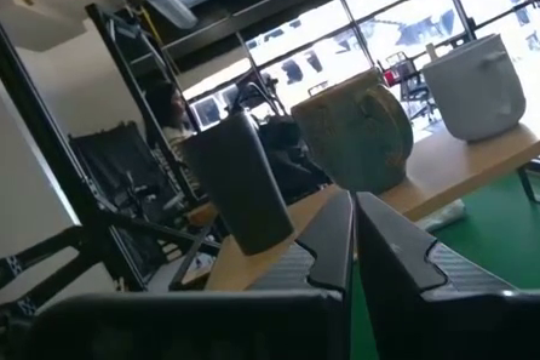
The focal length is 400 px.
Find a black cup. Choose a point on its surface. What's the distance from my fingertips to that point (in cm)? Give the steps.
Where the fingertips would meet: pixel (364, 210), depth ≈ 10.9 cm
Black cup: pixel (223, 153), depth ≈ 40.5 cm
Ahead = object depth − fingertip depth = 40.5 − 10.9 = 29.6 cm
Right of the fingertips ≈ -11.6 cm
Down from the fingertips ≈ -0.8 cm
Total distance = √(ahead² + right² + down²) = √(29.6² + (-11.6)² + (-0.8)²) = 31.8 cm
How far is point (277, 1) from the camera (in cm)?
400.9
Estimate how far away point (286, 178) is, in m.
0.648
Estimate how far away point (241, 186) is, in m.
0.411
